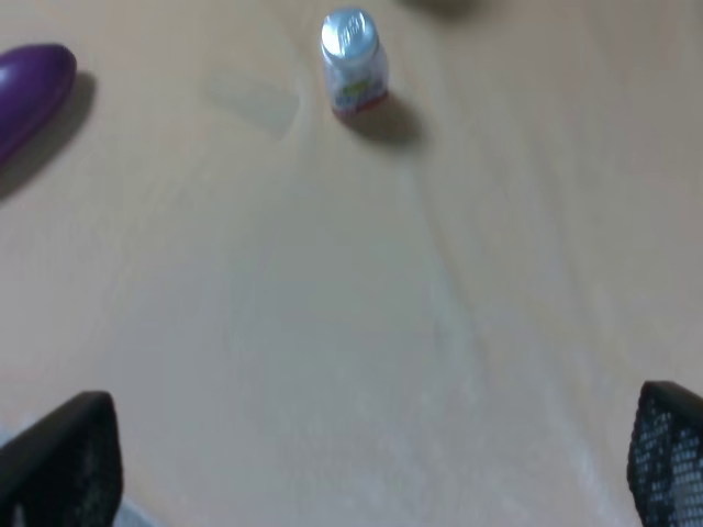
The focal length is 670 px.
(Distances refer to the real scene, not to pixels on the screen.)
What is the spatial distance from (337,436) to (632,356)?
194 millimetres

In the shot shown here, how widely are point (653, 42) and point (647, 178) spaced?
96 mm

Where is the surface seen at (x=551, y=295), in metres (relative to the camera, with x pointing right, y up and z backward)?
(0.129, -0.021, -0.437)

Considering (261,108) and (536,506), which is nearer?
(536,506)

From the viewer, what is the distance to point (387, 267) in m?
0.445

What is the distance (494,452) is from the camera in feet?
1.392

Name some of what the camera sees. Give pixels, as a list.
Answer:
- clear shaker [354, 62]

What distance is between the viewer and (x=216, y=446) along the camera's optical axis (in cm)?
43.3

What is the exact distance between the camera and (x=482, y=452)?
425 mm

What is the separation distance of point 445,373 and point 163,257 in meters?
0.203

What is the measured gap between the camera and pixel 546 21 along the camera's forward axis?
465mm

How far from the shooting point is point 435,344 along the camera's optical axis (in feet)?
1.430

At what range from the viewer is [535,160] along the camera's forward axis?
0.451 meters

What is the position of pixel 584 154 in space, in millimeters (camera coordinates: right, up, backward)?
(154, 74, -450)

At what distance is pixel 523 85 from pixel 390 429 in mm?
248

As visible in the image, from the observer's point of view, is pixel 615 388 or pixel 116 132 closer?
pixel 615 388

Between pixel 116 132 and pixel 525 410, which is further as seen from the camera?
pixel 116 132

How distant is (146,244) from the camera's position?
454 mm
